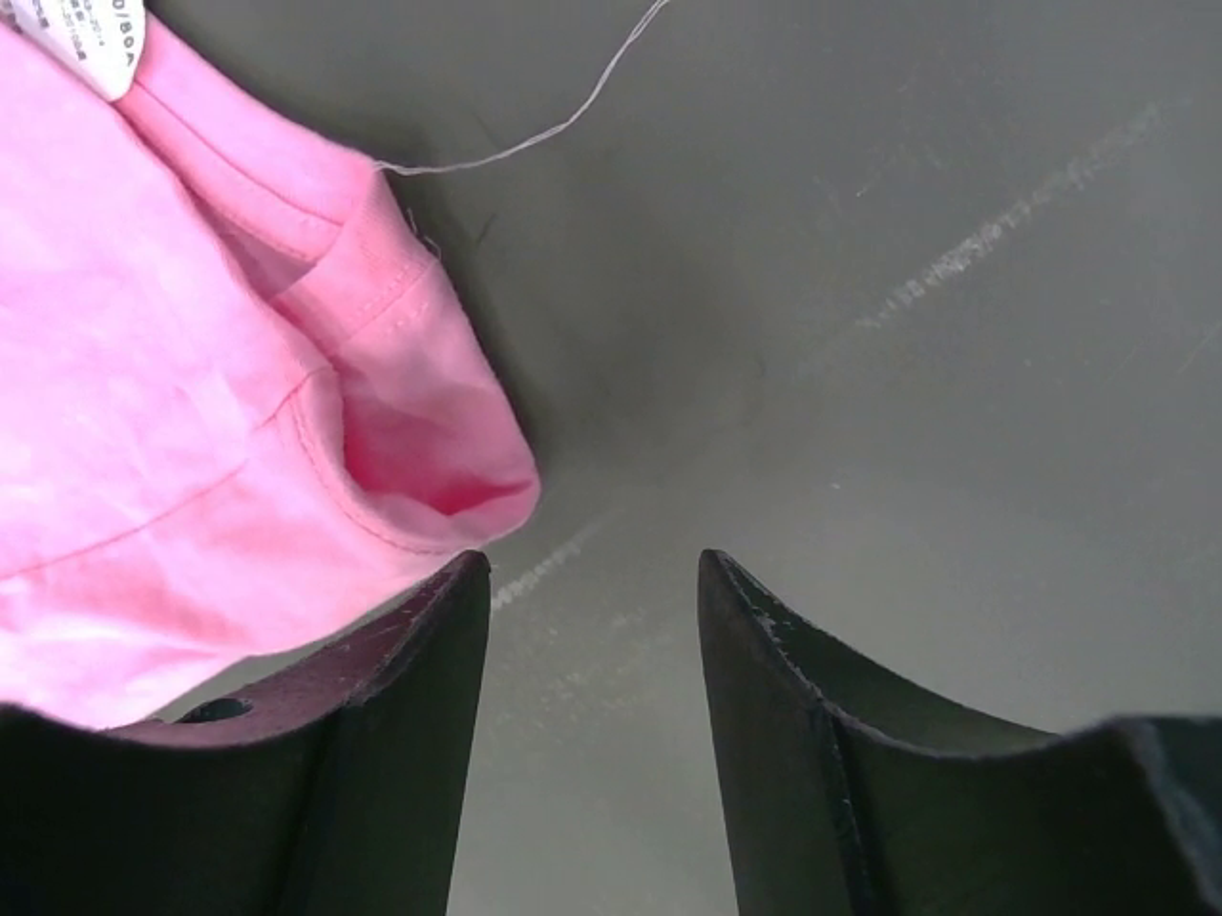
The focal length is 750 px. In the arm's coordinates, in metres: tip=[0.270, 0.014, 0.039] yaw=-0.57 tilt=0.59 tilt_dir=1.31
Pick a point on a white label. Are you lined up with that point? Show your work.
White label: pixel (96, 37)
Spot straight below the gripper: (616, 515)
Error right in the picture ≈ -0.107 m
Error up in the picture ≈ 0.100 m
Picture right, in the arm's axes = (cos(yaw), sin(yaw)) = (cos(-0.57), sin(-0.57)) = (0.842, -0.540)
Picture up, in the arm's axes = (-sin(yaw), cos(yaw)) = (0.540, 0.842)
Move = error right · picture right + error up · picture up = -0.107 · (0.842, -0.540) + 0.100 · (0.540, 0.842) = (-0.036, 0.142) m
Goal = tip + move = (0.270, 0.014) + (-0.036, 0.142) = (0.234, 0.156) m
Distance to move = √((-0.036)² + 0.142²) = 0.146 m
Lined up (within 0.02 m)? 0.146 ≥ 0.02, so no
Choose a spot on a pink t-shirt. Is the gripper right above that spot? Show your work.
Pink t-shirt: pixel (260, 430)
Spot straight below the gripper: (616, 515)
Error right in the picture ≈ -0.070 m
Error up in the picture ≈ 0.024 m
Picture right, in the arm's axes = (cos(yaw), sin(yaw)) = (cos(-0.57), sin(-0.57)) = (0.842, -0.540)
Picture up, in the arm's axes = (-sin(yaw), cos(yaw)) = (0.540, 0.842)
Move = error right · picture right + error up · picture up = -0.070 · (0.842, -0.540) + 0.024 · (0.540, 0.842) = (-0.046, 0.058) m
Goal = tip + move = (0.270, 0.014) + (-0.046, 0.058) = (0.224, 0.072) m
Distance to move = √((-0.046)² + 0.058²) = 0.074 m
Lined up (within 0.02 m)? 0.074 ≥ 0.02, so no
